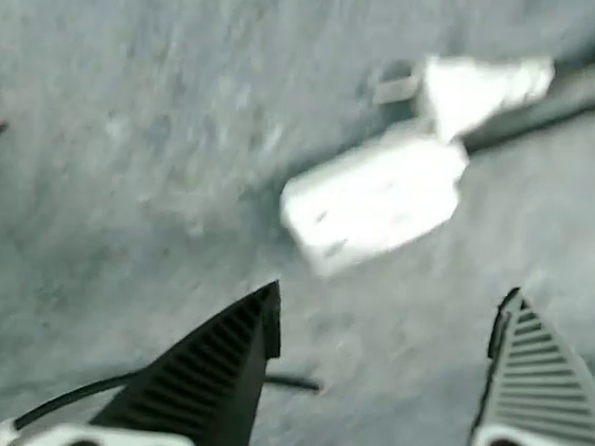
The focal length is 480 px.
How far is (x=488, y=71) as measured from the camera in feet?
0.473

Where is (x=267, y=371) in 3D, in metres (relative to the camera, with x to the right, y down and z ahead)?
(-0.012, 0.060, 0.193)

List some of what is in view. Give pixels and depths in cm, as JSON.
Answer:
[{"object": "plug", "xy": [479, 86], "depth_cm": 14.3}]

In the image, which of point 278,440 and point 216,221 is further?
point 278,440

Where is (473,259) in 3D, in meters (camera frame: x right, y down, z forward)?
(0.064, 0.013, 0.171)

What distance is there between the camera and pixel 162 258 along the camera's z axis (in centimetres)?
17.2

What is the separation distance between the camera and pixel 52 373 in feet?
0.635

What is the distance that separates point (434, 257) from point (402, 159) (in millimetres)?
44

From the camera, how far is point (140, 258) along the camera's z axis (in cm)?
17.2

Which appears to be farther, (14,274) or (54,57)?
(14,274)

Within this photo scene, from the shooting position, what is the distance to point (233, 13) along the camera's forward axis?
139 mm

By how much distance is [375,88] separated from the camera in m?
0.147

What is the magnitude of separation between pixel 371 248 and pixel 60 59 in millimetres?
112

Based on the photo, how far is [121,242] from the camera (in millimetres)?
169

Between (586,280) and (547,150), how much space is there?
5.5cm

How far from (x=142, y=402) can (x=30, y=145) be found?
10.8 centimetres

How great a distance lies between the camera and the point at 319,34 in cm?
14.1

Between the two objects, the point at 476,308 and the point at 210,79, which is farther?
the point at 476,308
